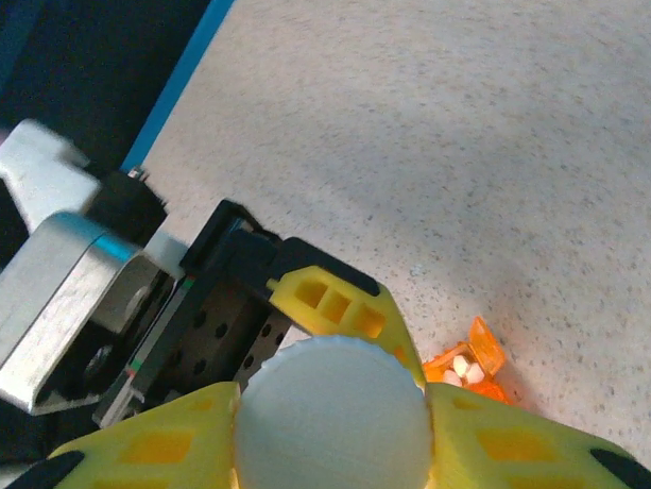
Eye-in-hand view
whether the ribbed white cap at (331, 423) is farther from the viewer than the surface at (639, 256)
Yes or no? No
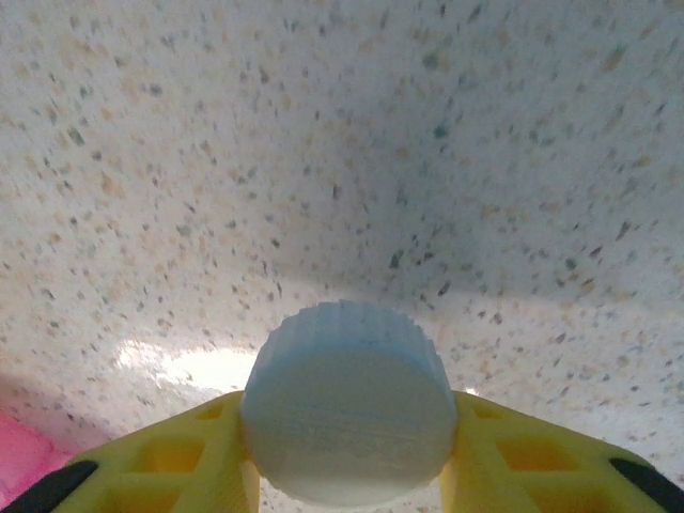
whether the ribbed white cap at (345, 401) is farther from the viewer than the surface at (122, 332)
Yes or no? No
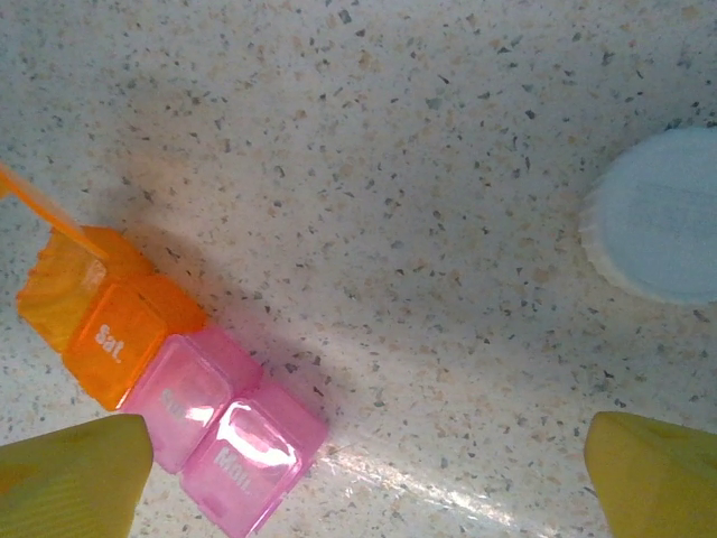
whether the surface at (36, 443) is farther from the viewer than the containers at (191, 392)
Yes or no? No
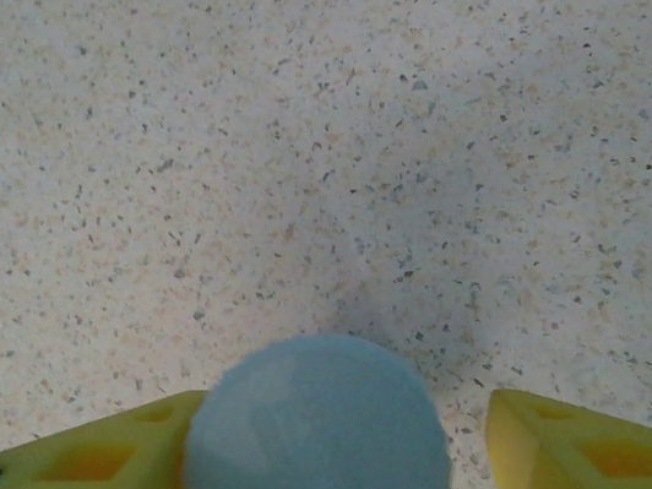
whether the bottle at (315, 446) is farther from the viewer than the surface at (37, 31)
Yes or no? No
